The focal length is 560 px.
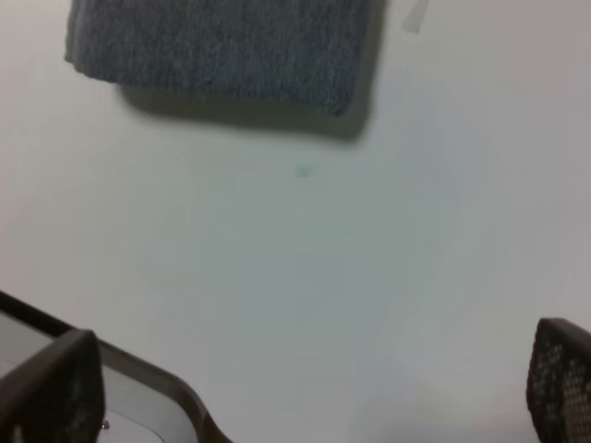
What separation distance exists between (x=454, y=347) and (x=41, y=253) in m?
0.271

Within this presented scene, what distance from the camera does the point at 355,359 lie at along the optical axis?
37.1 cm

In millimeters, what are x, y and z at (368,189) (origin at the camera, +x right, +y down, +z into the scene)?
(45, -21, 358)

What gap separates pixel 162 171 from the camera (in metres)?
0.350

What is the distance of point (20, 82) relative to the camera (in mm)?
339

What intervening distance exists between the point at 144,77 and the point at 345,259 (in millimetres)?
163

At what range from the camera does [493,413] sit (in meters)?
0.379

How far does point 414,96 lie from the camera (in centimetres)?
35.1

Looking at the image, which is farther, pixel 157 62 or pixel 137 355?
pixel 137 355

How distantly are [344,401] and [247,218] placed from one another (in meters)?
0.137

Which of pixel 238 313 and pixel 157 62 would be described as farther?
pixel 238 313

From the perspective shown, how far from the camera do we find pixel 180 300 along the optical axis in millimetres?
361

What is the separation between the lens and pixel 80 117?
0.344 metres

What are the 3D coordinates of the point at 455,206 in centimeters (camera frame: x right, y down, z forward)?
(10.1, -1.0, 36.1)

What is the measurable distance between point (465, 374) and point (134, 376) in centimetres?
21.7

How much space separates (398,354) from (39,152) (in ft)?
0.852

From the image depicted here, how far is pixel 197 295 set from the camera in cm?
36.1

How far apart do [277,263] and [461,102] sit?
0.153 m

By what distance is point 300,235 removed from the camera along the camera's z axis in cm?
35.9

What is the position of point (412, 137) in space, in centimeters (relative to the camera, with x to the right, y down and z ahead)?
(7.2, -5.4, 35.5)

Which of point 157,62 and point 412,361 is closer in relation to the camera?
point 157,62
